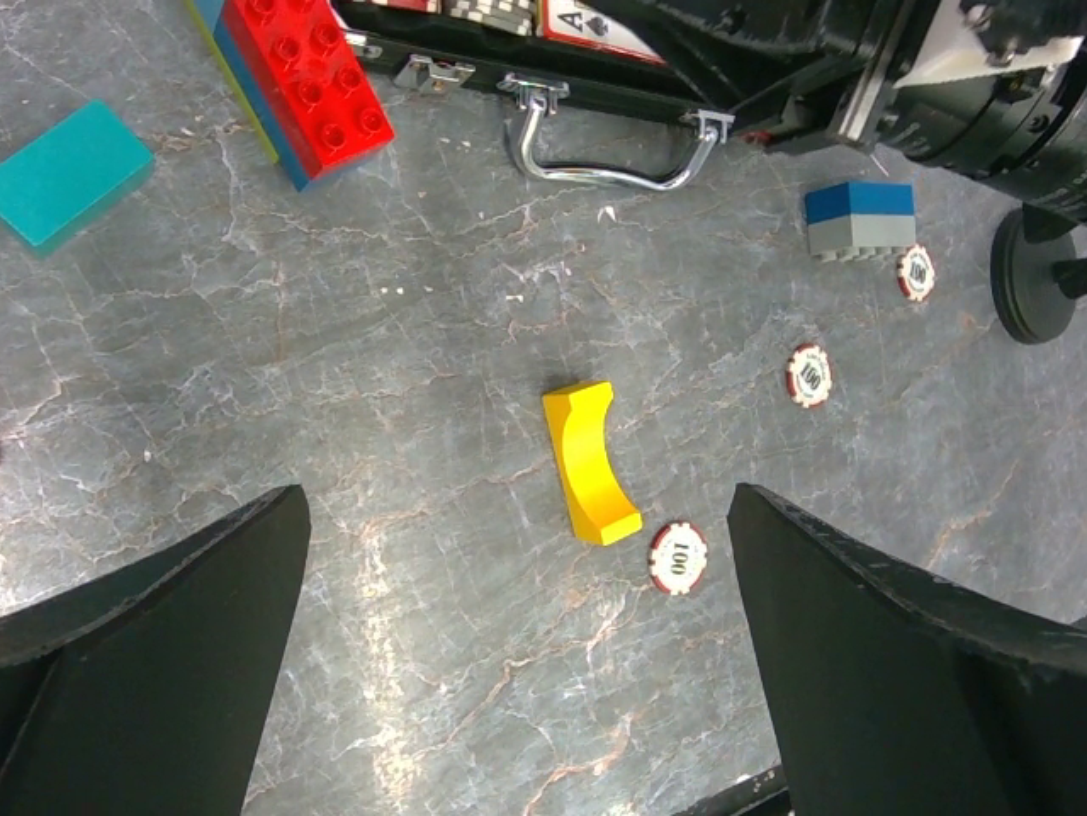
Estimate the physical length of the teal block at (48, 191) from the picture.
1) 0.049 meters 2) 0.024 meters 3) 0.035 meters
1
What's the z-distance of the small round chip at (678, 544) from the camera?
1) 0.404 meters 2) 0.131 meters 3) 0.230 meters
1
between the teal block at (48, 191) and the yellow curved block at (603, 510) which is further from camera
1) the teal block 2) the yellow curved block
2
